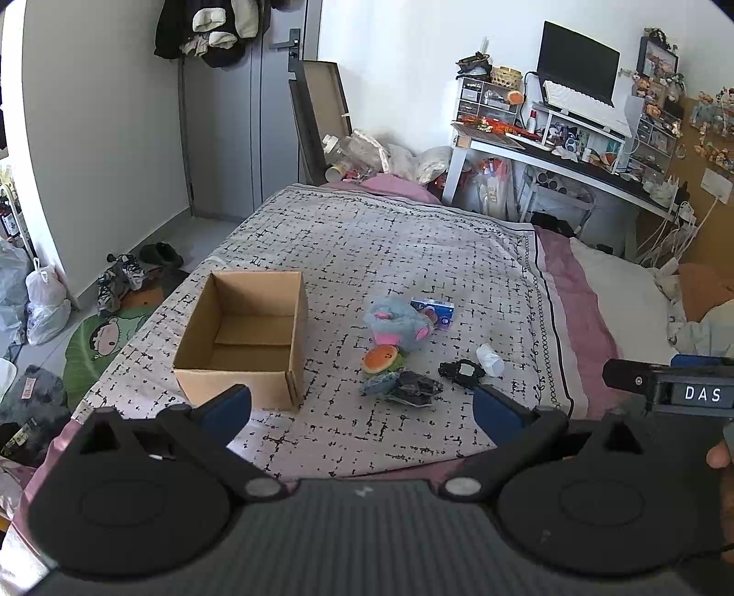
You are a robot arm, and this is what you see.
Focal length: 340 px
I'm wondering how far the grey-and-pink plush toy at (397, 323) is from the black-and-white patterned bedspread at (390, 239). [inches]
14.2 inches.

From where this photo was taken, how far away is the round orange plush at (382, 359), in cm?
47.2 centimetres.

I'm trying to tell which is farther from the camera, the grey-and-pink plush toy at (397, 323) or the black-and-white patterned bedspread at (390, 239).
The black-and-white patterned bedspread.

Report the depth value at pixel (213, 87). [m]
1.318 metres.

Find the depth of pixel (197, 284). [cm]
61.4 centimetres.

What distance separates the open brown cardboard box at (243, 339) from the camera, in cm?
51.9 centimetres.

